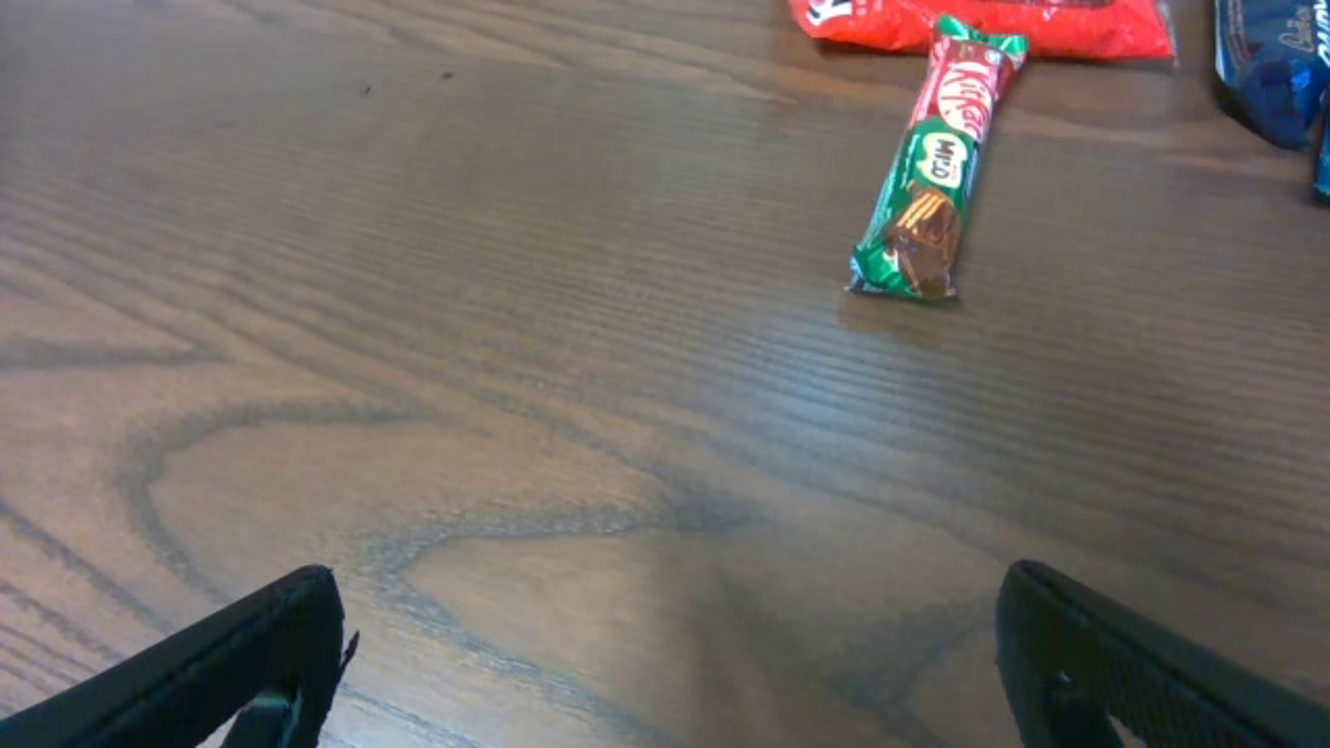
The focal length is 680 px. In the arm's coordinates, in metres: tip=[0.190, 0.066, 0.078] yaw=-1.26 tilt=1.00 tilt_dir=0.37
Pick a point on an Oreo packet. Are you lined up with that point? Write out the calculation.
Oreo packet: pixel (1249, 59)
Spot straight below the gripper: (689, 699)
Offset right in the picture ≈ 0.211 m
Offset up in the picture ≈ 0.209 m
Picture right, in the arm's axes = (cos(yaw), sin(yaw)) = (cos(-1.26), sin(-1.26)) = (0.306, -0.952)
Picture up, in the arm's axes = (-sin(yaw), cos(yaw)) = (0.952, 0.306)
Move = offset right * picture right + offset up * picture up = 0.211 * (0.306, -0.952) + 0.209 * (0.952, 0.306) = (0.264, -0.137) m
Goal = tip + move = (0.190, 0.066) + (0.264, -0.137) = (0.454, -0.071) m
Distance to move = sqrt(0.264^2 + (-0.137)^2) = 0.297 m
Lined up (within 0.02 m)? 0.297 >= 0.02, so no
